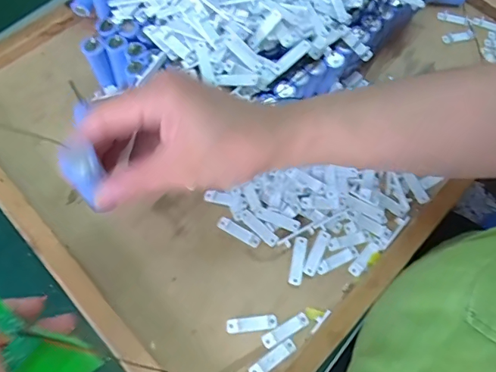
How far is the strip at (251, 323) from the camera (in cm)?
33.0
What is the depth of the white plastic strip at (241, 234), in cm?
36.3
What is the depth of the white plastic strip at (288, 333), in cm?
32.8
